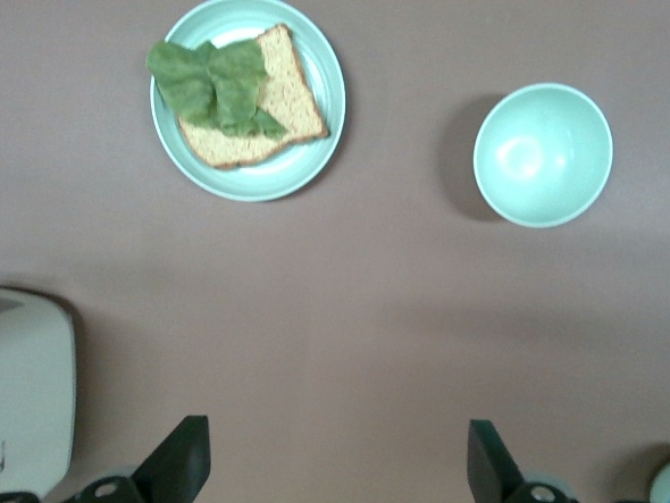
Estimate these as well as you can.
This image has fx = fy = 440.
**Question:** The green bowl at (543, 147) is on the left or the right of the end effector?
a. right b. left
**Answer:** a

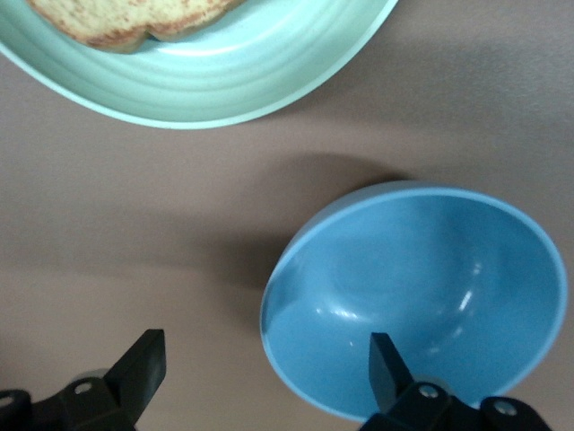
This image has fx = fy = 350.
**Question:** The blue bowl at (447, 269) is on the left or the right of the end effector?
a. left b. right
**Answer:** b

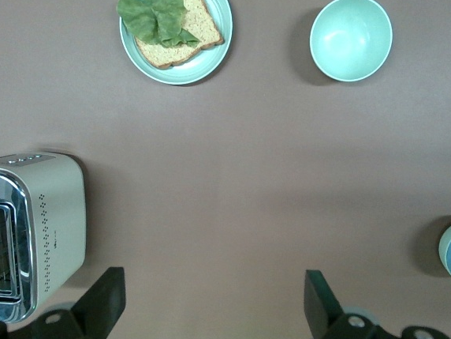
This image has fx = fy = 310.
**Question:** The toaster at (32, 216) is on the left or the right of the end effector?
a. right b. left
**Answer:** b

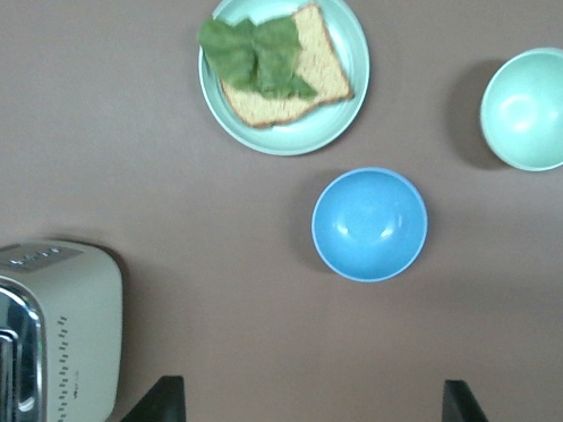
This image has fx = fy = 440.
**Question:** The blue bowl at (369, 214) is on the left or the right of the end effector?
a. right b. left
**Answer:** a

